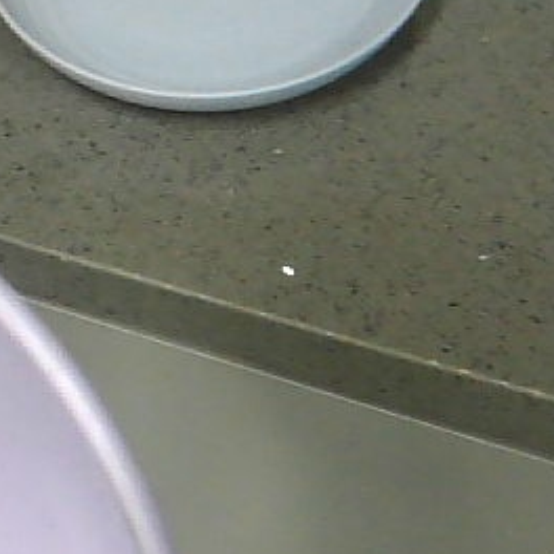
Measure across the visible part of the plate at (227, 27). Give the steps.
True span ≈ 18.1 cm
Edges: (11, 27), (397, 27)
Span in pixels = 397 − 11 = 386 px
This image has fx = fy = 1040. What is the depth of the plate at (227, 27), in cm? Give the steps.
Depth = focal length × true span / span in pixels = 1040 × 18.1 / 386 = 48.8 cm
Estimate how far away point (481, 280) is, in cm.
44.9
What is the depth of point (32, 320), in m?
0.118
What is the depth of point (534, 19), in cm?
52.4
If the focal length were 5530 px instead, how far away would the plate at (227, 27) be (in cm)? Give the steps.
Depth = focal length × true span / span in pixels = 5530 × 18.1 / 386 = 259.3 cm
